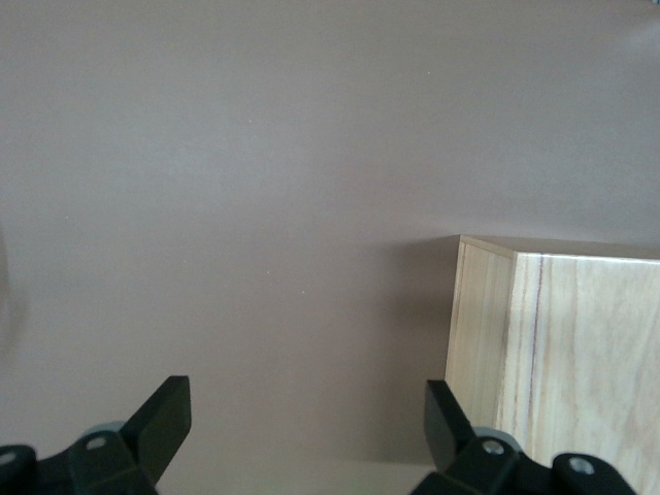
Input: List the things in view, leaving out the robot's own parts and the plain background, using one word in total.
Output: Box
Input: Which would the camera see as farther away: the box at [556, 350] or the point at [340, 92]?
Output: point at [340, 92]
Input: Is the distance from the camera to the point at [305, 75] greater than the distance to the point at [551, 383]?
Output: yes
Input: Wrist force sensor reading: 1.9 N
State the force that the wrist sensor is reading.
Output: 1.9 N
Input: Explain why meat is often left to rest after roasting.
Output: Resting helps the meat keep more of its juices when it is sliced.
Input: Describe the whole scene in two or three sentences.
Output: A pale wooden box-like object stands at the right, cut off by the edge of the photo, against a plain greyish surface. Two black gripper fingers with visible screws reach in from the bottom corners. The rest of the view is mostly empty, with a soft shadow beside the wooden object.
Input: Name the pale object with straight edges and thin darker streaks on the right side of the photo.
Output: A wooden box or block
